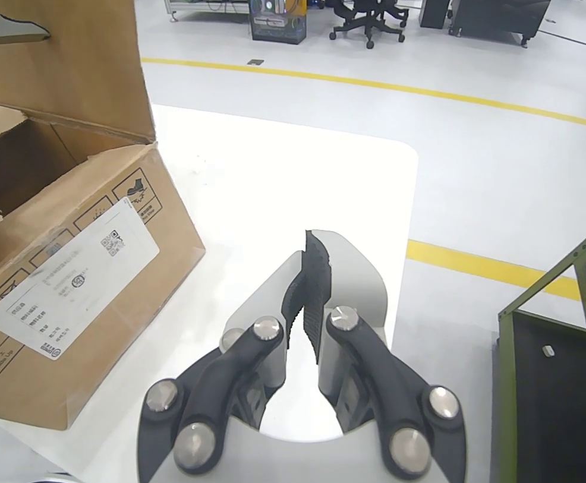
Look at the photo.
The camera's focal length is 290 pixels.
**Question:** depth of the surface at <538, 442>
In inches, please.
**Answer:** 23.9

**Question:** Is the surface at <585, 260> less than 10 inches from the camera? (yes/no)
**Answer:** No.

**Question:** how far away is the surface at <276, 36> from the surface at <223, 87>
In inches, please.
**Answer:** 39.6

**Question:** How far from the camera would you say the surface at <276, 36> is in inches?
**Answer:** 104.8

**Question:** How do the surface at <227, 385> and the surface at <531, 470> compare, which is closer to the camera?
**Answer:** surface at <227, 385>

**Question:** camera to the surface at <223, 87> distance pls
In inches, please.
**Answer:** 83.5

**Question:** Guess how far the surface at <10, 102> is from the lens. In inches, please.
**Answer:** 13.1

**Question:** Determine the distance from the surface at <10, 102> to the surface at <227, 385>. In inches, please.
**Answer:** 18.0

